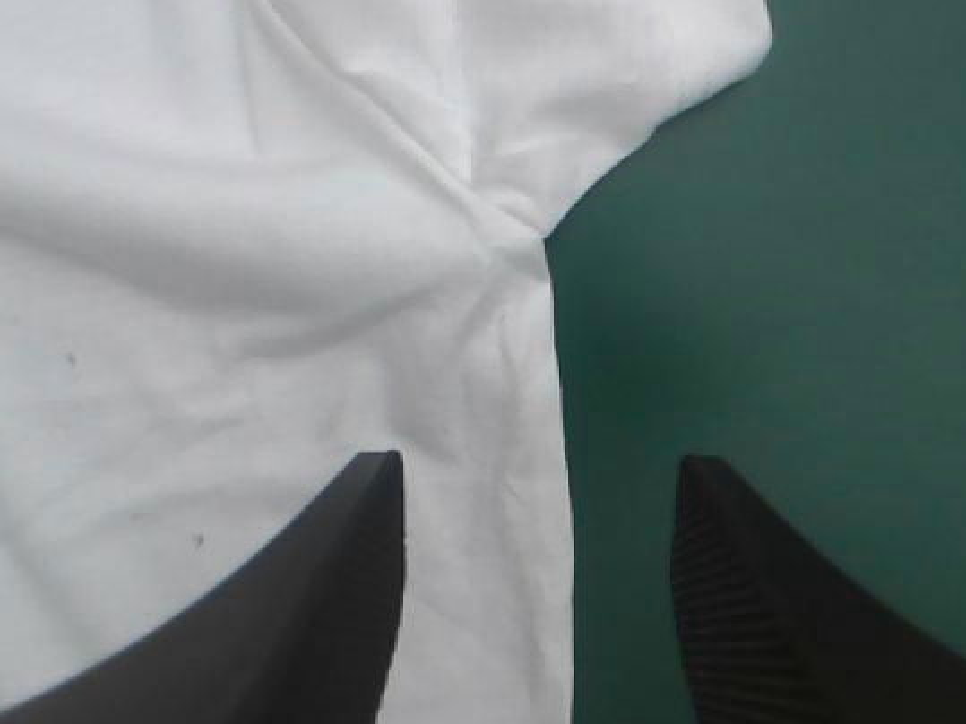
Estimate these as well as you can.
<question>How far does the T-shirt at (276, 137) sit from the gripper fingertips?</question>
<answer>The fingertips are 12.3 centimetres from the T-shirt at (276, 137).</answer>
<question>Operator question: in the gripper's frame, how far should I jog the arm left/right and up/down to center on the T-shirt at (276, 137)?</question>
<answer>The in-plane displacement from the gripper axis to the T-shirt at (276, 137) amounts to 6.0 centimetres to the left and 3.2 centimetres up.</answer>
